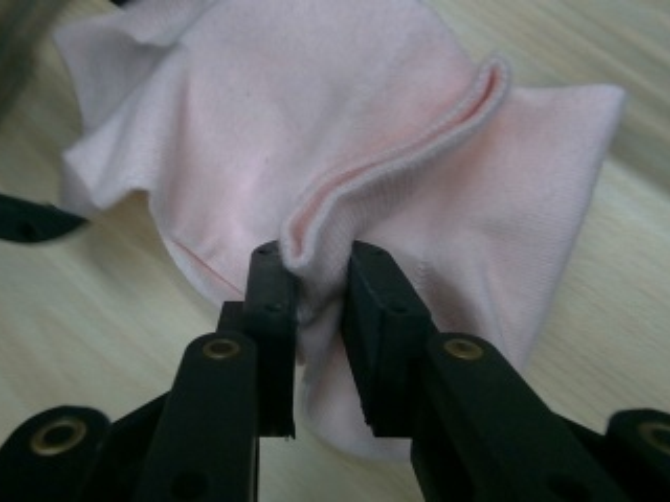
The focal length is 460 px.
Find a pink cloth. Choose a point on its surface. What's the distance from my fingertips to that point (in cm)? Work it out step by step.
Where the fingertips would meet: pixel (313, 276), depth ≈ 11.2 cm
Pink cloth: pixel (306, 124), depth ≈ 9.9 cm
Forward = object depth - fingertip depth = 9.9 - 11.2 = -1.3 cm
Right of the fingertips ≈ -0.3 cm
Down from the fingertips ≈ -3.4 cm
Total distance = sqrt(forward^2 + right^2 + down^2) = sqrt((-1.3)^2 + (-0.3)^2 + (-3.4)^2) = 3.7 cm
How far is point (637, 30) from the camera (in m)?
0.11
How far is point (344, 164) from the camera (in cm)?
9.4
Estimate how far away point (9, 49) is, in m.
0.15
